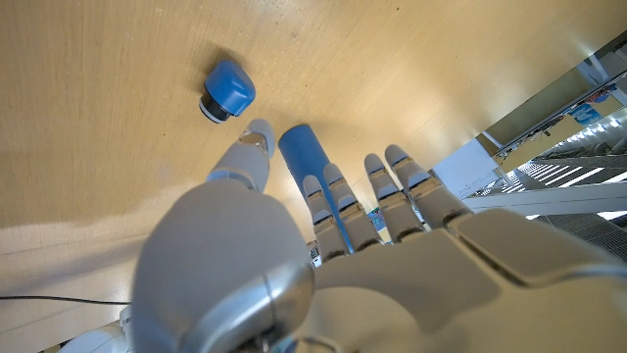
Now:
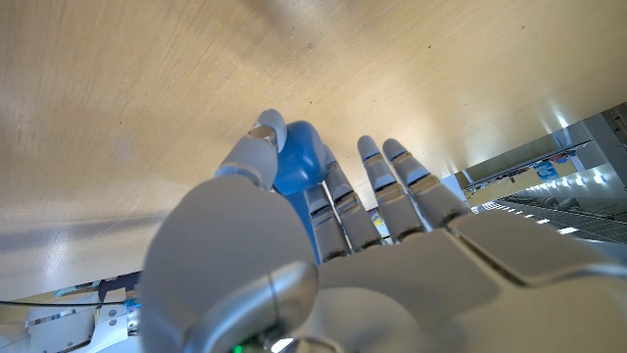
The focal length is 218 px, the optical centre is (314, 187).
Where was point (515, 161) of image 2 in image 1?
[545, 111]
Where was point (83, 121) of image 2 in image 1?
[138, 138]
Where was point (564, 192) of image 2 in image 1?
[615, 134]
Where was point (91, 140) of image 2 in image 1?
[144, 155]
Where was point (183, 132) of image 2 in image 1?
[209, 136]
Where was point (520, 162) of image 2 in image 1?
[552, 111]
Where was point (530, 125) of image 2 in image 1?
[540, 63]
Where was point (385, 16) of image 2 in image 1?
out of view
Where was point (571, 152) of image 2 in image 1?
[611, 86]
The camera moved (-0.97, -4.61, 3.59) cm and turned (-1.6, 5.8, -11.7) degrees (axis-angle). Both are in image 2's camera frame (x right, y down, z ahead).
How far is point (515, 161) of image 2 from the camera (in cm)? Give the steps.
In image 1: (545, 111)
Lens distortion: small
Without the rotation = (545, 111) rotated by (1.6, -5.8, 11.7) degrees = (514, 154)
Shift in y = 154 - 161 = -7 px, too small to triangulate
Depth by eye: about 377.8 cm
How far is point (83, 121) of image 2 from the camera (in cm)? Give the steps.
In image 1: (138, 138)
Lens distortion: small
Without the rotation = (138, 138) rotated by (1.6, -5.8, 11.7) degrees = (113, 86)
Shift in y = 86 - 121 = -35 px
Pixels from centre = 86 - 187 = -101 px
Depth = (focal length * move down - pixels from centre * move ahead) / shift = (218 * (-4.61) - (-101) * 3.59) / (-35) = (-1004.98 - (-362.59)) / (-35) = -642.39 / (-35) = 18.4 cm
